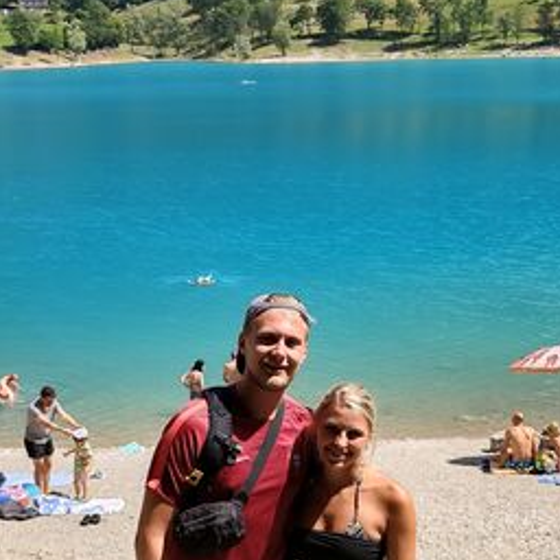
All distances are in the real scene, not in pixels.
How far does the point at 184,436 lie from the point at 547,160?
68154mm

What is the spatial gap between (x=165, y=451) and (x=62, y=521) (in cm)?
1246

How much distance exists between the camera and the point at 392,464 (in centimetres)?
2093

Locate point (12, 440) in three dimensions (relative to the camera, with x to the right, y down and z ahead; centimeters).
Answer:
(-593, 356, 2420)

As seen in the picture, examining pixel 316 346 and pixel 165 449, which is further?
pixel 316 346

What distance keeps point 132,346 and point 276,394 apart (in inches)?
1044

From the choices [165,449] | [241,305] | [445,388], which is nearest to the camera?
[165,449]

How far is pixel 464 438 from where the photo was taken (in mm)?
23361

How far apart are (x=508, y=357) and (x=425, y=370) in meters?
2.42

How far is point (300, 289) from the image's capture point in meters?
38.1

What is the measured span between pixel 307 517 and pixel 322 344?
2536cm

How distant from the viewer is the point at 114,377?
93.8 ft

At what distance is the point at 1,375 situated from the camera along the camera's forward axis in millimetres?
29096

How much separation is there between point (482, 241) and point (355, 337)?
15.5 m

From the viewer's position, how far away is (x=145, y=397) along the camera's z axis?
1061 inches

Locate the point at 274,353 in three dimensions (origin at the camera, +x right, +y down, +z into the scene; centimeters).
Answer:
(-3, 36, 527)

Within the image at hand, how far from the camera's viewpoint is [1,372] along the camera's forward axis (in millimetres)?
29299

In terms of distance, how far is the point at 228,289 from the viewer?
3833 centimetres

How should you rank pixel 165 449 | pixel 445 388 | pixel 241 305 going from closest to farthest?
pixel 165 449 < pixel 445 388 < pixel 241 305

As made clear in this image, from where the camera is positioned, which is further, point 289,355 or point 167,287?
point 167,287

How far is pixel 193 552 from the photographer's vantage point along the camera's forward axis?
5359 mm

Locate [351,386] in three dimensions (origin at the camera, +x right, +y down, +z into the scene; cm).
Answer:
(35, 52, 535)

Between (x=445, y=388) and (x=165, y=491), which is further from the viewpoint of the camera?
(x=445, y=388)
